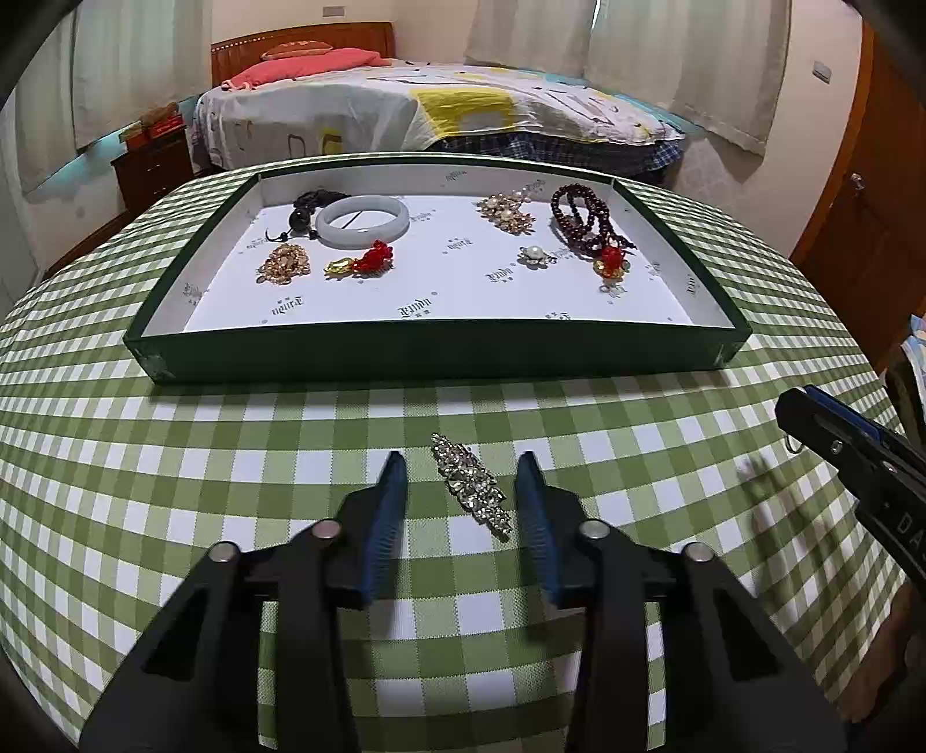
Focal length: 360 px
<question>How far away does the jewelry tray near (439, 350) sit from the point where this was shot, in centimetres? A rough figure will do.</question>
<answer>It's roughly 14 cm from the lens.</answer>
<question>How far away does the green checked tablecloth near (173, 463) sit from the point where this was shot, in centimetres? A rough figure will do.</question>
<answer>It's roughly 11 cm from the lens.</answer>
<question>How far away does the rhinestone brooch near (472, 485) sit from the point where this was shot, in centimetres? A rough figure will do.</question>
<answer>It's roughly 13 cm from the lens.</answer>
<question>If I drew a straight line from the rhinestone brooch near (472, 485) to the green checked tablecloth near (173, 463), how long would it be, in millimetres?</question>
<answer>Close to 131 mm.</answer>
